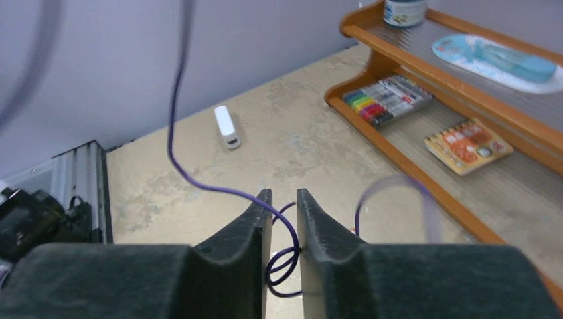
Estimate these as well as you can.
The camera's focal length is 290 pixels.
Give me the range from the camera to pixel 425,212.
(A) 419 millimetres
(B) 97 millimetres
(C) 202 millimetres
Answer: A
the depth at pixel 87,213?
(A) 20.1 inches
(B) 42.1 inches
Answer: A
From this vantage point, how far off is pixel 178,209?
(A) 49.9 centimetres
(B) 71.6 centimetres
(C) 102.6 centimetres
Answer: A
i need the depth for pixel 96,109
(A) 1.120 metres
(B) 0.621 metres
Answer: B
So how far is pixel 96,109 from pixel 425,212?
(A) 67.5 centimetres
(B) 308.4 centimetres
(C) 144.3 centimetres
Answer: A
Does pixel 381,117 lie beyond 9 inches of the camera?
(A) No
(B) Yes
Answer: B
